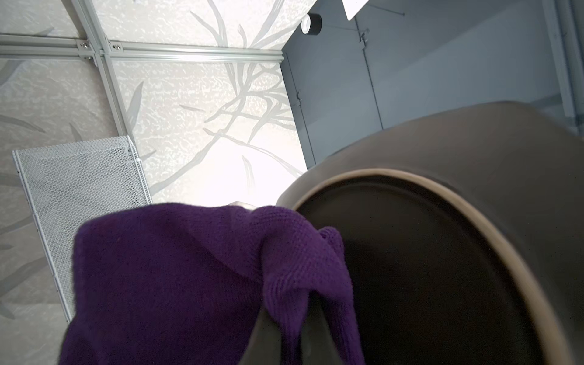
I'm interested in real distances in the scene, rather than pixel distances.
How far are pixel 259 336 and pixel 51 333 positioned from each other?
0.710m

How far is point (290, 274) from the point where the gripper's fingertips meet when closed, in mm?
35

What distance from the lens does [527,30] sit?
58.29 inches

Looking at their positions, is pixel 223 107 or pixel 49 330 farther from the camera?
pixel 223 107

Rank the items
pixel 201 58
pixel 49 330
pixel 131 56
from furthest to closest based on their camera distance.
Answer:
pixel 201 58
pixel 131 56
pixel 49 330

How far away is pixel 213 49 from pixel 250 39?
0.126 m

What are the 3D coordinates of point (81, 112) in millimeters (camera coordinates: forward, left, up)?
(515, 527, 164)

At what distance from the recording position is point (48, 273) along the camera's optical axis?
1.494 feet

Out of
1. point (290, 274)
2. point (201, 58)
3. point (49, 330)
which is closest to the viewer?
point (290, 274)

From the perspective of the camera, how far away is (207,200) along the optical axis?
651mm

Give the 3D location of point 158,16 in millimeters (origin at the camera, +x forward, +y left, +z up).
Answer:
(512, 332, 387)

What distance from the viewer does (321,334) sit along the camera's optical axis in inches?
2.55

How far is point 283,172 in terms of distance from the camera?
2.618 ft

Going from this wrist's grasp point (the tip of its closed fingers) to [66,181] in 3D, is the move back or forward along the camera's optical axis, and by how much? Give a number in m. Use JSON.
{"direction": "forward", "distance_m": 0.373}

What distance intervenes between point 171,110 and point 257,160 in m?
0.300

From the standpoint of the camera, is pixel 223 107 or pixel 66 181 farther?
pixel 223 107

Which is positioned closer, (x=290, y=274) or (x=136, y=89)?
(x=290, y=274)

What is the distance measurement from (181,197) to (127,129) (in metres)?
0.216

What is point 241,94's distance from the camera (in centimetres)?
73.9

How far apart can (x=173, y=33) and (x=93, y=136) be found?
335 mm

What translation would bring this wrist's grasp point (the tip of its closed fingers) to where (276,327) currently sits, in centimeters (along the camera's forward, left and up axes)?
(-2.5, 0.5, 0.4)

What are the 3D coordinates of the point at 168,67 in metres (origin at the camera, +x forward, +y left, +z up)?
(0.624, 0.375, 0.325)

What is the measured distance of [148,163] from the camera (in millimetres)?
581

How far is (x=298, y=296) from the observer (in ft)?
0.225

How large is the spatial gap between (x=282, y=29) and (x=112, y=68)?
507 mm

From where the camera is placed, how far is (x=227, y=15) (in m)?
0.571

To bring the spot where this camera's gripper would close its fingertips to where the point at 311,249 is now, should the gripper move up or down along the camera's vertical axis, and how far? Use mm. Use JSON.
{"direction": "up", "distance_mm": 27}
